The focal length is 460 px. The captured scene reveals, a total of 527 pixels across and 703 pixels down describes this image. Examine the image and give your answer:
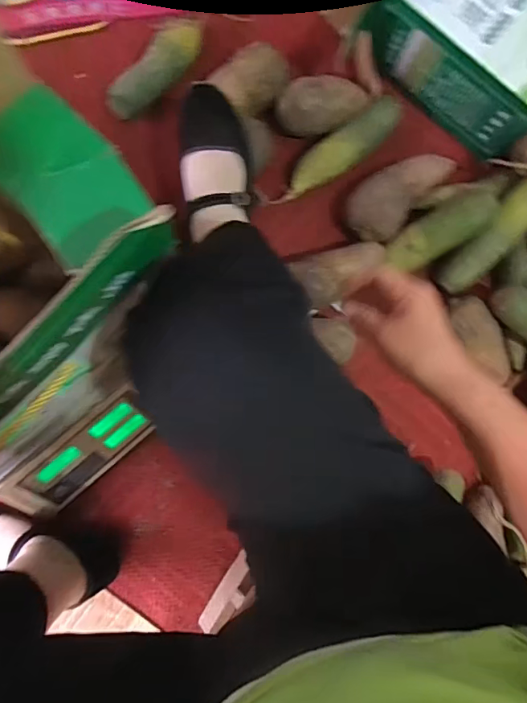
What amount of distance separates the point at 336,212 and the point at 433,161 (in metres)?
0.15

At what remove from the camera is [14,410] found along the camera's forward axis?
0.979ft

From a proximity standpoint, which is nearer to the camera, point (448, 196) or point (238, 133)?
point (238, 133)

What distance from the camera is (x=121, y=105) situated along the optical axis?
24.14 inches

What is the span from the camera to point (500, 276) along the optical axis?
0.69 m

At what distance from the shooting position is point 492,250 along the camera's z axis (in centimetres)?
65.8

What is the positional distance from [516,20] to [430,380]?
0.56 m

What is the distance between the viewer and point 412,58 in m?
0.65

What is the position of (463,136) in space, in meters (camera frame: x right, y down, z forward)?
(0.305, -0.327, 0.695)

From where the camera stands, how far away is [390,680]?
223 millimetres

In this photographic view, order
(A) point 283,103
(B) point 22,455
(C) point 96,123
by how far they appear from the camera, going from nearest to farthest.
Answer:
(B) point 22,455, (A) point 283,103, (C) point 96,123

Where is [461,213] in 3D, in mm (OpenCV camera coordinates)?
(275, -191, 635)

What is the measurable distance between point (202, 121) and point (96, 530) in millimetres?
564

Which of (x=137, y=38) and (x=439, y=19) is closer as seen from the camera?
(x=439, y=19)

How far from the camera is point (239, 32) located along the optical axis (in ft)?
2.23

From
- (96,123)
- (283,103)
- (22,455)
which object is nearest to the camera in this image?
(22,455)

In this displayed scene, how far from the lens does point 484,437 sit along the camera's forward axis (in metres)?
0.33

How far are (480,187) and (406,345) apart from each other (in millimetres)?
418

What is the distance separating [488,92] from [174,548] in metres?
0.76

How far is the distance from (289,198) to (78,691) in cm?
61.4

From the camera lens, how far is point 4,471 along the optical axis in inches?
21.43

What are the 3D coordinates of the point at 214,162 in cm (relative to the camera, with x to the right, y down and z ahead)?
(-6.0, -23.3, 56.3)
